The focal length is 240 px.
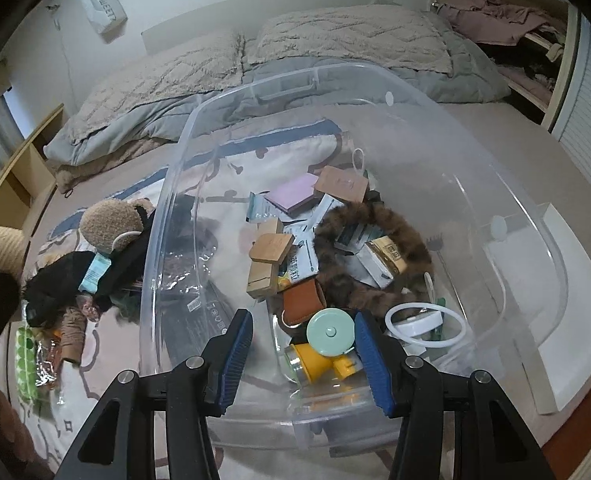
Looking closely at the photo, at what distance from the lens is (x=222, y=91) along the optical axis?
594mm

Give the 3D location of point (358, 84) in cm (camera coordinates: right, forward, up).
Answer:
(8.7, 28.8, 22.3)

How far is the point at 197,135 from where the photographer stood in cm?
25.4

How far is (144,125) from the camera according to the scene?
59.8cm

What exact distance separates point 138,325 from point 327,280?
31.3cm

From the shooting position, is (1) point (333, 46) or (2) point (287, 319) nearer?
(2) point (287, 319)

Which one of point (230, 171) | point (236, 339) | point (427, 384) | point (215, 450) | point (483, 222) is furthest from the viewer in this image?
point (230, 171)

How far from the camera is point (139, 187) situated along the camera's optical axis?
52.3 centimetres

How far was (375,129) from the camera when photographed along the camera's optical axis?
318 millimetres

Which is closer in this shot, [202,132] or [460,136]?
[460,136]

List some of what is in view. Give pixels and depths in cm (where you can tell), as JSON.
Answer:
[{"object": "clear bin", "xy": [176, 202]}, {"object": "crowded clutter", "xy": [342, 238], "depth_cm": 28.4}]

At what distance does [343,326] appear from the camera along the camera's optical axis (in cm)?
22.5

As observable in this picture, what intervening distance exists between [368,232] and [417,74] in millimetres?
666

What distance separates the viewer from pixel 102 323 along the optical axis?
0.333 m

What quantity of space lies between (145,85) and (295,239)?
2.424 ft

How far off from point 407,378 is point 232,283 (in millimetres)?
304

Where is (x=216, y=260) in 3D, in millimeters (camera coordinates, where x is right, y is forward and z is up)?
(-124, 369, -32)

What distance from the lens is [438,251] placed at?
0.317 meters
